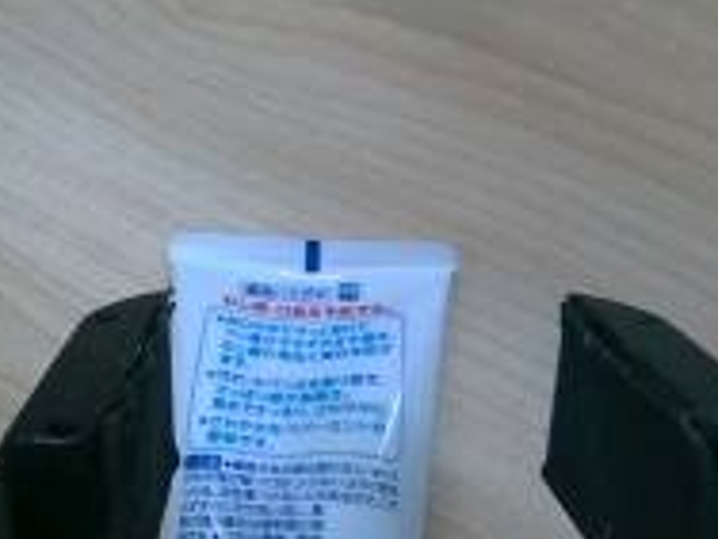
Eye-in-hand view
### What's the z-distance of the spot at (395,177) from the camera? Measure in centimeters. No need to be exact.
Approximately 19 cm

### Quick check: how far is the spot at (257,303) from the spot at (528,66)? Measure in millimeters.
Approximately 88 mm

